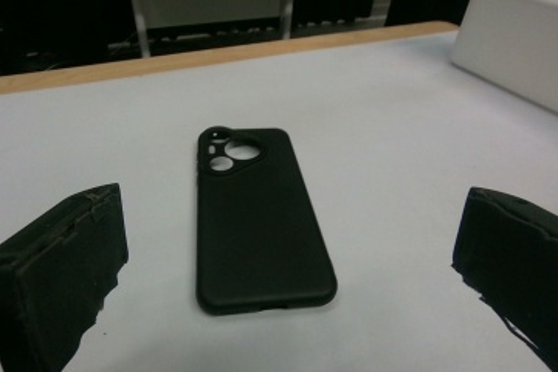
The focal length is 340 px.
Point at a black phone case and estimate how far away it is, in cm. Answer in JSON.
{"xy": [264, 264], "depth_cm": 19.3}
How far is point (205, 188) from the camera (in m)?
0.236
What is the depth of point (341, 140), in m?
0.305
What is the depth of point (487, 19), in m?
0.383
